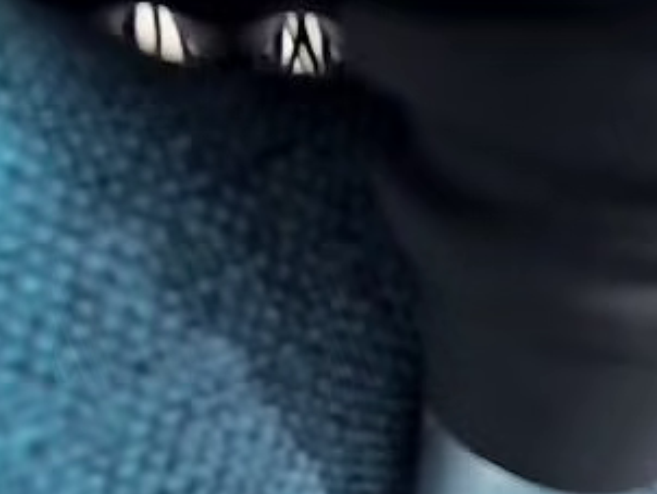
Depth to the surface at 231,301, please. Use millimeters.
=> Roughly 80 millimeters.
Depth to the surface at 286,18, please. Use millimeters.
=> Roughly 84 millimeters.
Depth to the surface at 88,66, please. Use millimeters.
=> Roughly 78 millimeters.
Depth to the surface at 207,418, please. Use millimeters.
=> Roughly 79 millimeters.
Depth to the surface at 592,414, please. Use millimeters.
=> Roughly 65 millimeters.
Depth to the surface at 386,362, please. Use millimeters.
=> Roughly 90 millimeters.
